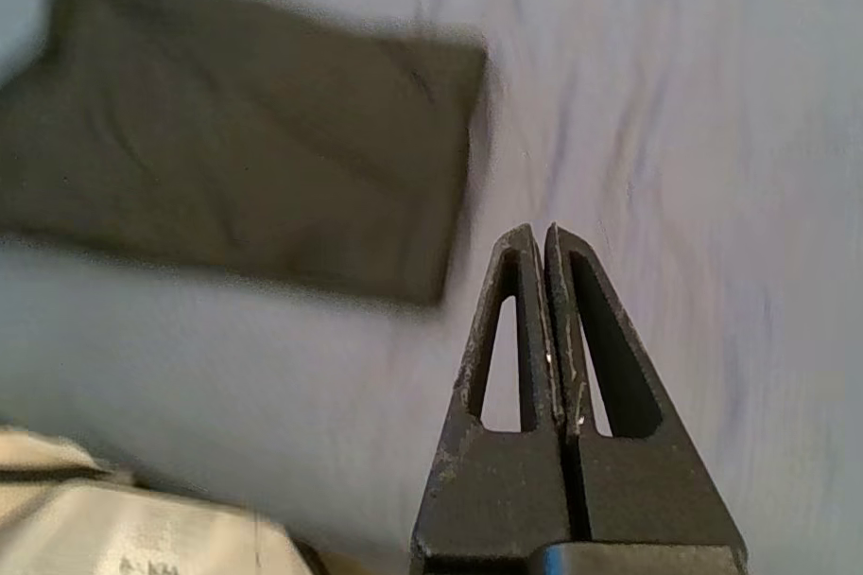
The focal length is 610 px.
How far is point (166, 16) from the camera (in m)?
0.483
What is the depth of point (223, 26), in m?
0.483
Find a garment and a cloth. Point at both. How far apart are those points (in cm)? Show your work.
Garment: pixel (228, 135), depth ≈ 42.2 cm
Cloth: pixel (786, 85), depth ≈ 48.0 cm
Offset across the image ≈ 41.8 cm
Depth offset = 48.0 − 42.2 = 5.8 cm
Straight-line distance = √(offset across the image² + depth offset²) = √(41.8² + 5.8²) = 42.2 cm
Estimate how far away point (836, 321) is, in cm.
38.2
